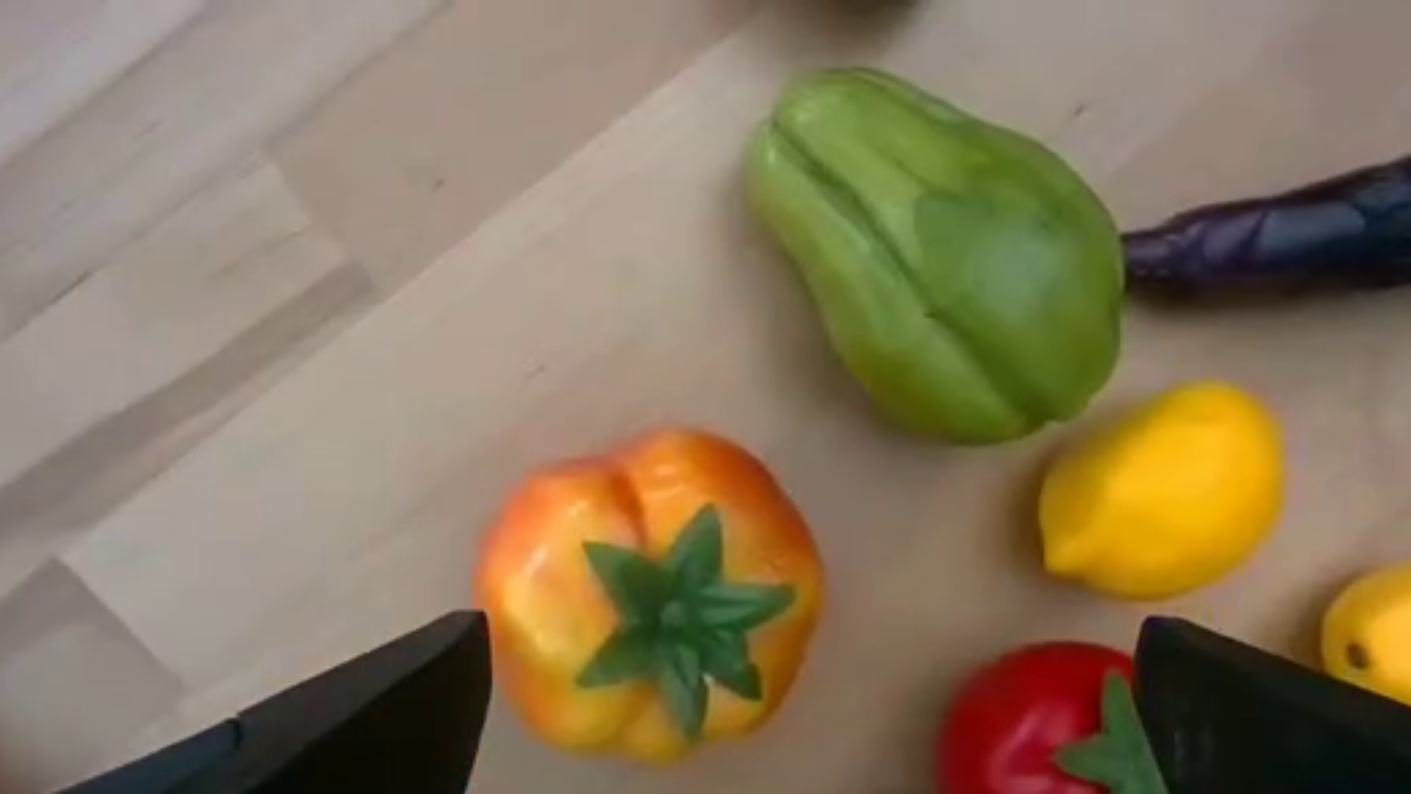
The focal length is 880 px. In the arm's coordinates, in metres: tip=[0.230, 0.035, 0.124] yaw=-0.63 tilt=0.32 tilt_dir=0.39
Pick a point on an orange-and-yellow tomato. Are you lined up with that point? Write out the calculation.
Orange-and-yellow tomato: pixel (645, 588)
Going straight down, the gripper lands at: (695, 566)
Gap right in the picture: about -0.010 m
Gap up in the picture: about -0.005 m
Picture right, in the arm's axes = (cos(yaw), sin(yaw)) = (cos(-0.63), sin(-0.63)) = (0.808, -0.589)
Picture up, in the arm's axes = (-sin(yaw), cos(yaw)) = (0.589, 0.808)
Move = gap right * picture right + gap up * picture up = -0.010 * (0.808, -0.589) + (-0.005) * (0.589, 0.808) = (-0.011, 0.002) m
Goal = tip + move = (0.230, 0.035) + (-0.011, 0.002) = (0.219, 0.037) m
Length of the move = sqrt((-0.011)^2 + 0.002^2) = 0.011 m
Lined up (within 0.02 m)? 0.011 < 0.02, so yes
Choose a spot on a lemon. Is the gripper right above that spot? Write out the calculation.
Lemon: pixel (1159, 485)
Going straight down, the gripper lands at: (695, 566)
Gap right in the picture: about 0.120 m
Gap up in the picture: about 0.013 m
Picture right, in the arm's axes = (cos(yaw), sin(yaw)) = (cos(-0.63), sin(-0.63)) = (0.808, -0.589)
Picture up, in the arm's axes = (-sin(yaw), cos(yaw)) = (0.589, 0.808)
Move = gap right * picture right + gap up * picture up = 0.120 * (0.808, -0.589) + 0.013 * (0.589, 0.808) = (0.105, -0.060) m
Goal = tip + move = (0.230, 0.035) + (0.105, -0.060) = (0.335, -0.025) m
Length of the move = sqrt(0.105^2 + (-0.060)^2) = 0.121 m
Lined up (within 0.02 m)? 0.121 >= 0.02, so no
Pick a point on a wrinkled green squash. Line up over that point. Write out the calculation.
Wrinkled green squash: pixel (947, 251)
Going straight down, the gripper lands at: (695, 566)
Gap right in the picture: about 0.058 m
Gap up in the picture: about 0.066 m
Picture right, in the arm's axes = (cos(yaw), sin(yaw)) = (cos(-0.63), sin(-0.63)) = (0.808, -0.589)
Picture up, in the arm's axes = (-sin(yaw), cos(yaw)) = (0.589, 0.808)
Move = gap right * picture right + gap up * picture up = 0.058 * (0.808, -0.589) + 0.066 * (0.589, 0.808) = (0.086, 0.019) m
Goal = tip + move = (0.230, 0.035) + (0.086, 0.019) = (0.316, 0.054) m
Length of the move = sqrt(0.086^2 + 0.019^2) = 0.088 m
Lined up before the move (within 0.02 m)? 0.088 >= 0.02, so no
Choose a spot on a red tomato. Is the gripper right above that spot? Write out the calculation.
Red tomato: pixel (1064, 776)
Going straight down, the gripper lands at: (695, 566)
Gap right in the picture: about 0.091 m
Gap up in the picture: about -0.055 m
Picture right, in the arm's axes = (cos(yaw), sin(yaw)) = (cos(-0.63), sin(-0.63)) = (0.808, -0.589)
Picture up, in the arm's axes = (-sin(yaw), cos(yaw)) = (0.589, 0.808)
Move = gap right * picture right + gap up * picture up = 0.091 * (0.808, -0.589) + (-0.055) * (0.589, 0.808) = (0.041, -0.098) m
Goal = tip + move = (0.230, 0.035) + (0.041, -0.098) = (0.271, -0.063) m
Length of the move = sqrt(0.041^2 + (-0.098)^2) = 0.106 m
Lined up (within 0.02 m)? 0.106 >= 0.02, so no
